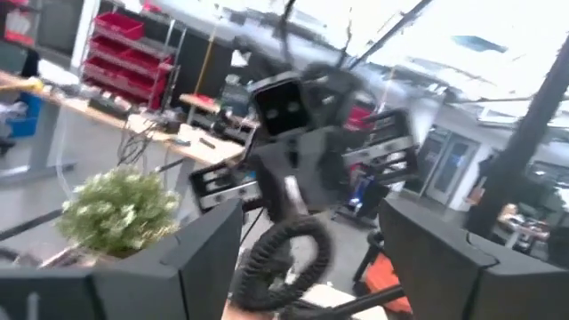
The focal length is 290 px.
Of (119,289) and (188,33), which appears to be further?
(188,33)

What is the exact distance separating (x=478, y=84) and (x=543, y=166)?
178.7 cm

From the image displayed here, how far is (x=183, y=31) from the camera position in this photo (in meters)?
4.52

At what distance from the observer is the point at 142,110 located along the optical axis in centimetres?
216.1

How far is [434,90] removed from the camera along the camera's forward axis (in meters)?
4.71

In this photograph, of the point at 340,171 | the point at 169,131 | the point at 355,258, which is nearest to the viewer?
the point at 340,171

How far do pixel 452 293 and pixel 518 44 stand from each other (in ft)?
15.20

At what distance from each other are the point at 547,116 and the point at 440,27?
3831mm

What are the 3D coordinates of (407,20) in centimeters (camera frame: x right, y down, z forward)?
(121.0, -142.0, 286.2)

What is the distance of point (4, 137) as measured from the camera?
8.059ft

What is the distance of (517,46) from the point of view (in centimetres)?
350.3

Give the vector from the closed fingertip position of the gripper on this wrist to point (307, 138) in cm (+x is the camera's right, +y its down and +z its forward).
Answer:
(0.5, -3.8, 11.1)

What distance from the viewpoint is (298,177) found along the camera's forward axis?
190 mm

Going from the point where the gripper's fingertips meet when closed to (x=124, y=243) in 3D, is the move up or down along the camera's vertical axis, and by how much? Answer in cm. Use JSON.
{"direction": "down", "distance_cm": 12.0}

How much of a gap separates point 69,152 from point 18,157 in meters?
0.45

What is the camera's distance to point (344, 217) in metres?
3.97

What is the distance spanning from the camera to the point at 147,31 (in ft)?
14.62

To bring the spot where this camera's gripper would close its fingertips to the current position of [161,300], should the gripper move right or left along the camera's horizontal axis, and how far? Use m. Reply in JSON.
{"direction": "left", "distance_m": 0.033}

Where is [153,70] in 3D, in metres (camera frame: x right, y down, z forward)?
(-1.998, -1.375, 4.281)

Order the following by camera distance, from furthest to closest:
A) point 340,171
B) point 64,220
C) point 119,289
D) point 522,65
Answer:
point 522,65 > point 64,220 > point 340,171 > point 119,289

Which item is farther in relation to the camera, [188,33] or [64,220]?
[188,33]

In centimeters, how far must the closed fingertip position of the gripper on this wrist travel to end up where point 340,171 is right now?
11.2

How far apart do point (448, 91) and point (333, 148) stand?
532.5 cm

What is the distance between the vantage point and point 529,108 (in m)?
0.52

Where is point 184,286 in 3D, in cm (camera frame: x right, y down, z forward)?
(-2.2, 2.6, 6.0)

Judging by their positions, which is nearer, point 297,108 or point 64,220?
point 297,108

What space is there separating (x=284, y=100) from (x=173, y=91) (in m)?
4.92
